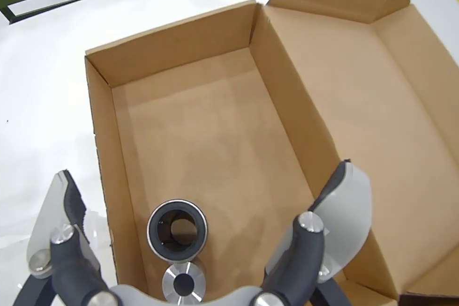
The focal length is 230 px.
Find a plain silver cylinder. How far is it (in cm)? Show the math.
Pixel: (190, 272)
Edges: (162, 284), (205, 282)
Size in the image = sqrt((205 - 162)^2 + (284 - 282)^2) = 43 px
Actual size: about 3.7 cm
Depth = focal length * actual size / size in the image = 230 * 3.7 / 43 = 19.8 cm
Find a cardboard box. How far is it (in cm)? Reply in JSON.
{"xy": [233, 110], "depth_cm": 27.9}
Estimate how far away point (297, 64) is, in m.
0.218
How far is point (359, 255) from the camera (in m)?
0.189
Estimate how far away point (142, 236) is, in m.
0.247
